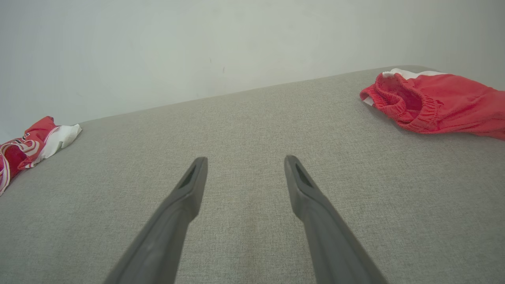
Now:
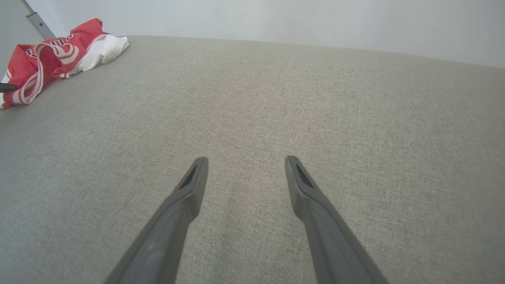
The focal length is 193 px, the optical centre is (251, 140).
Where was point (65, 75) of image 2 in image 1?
[30, 165]
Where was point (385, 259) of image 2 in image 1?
[270, 190]
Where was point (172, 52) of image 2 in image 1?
[120, 125]
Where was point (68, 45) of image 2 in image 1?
[29, 141]
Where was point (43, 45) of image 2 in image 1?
[8, 146]
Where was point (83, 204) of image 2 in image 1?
[73, 241]
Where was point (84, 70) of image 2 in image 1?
[46, 157]
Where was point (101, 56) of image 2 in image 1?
[60, 143]
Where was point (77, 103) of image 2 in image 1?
[48, 181]
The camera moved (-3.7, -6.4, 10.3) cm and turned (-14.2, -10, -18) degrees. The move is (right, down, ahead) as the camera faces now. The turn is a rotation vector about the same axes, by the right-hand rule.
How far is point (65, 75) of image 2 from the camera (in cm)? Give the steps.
In image 1: (30, 165)
Lens distortion: too large to triangulate
Estimated depth ≈ 31.6 cm
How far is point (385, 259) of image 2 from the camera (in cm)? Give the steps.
In image 1: (270, 190)
Lens distortion: too large to triangulate
Estimated depth ≈ 12.0 cm
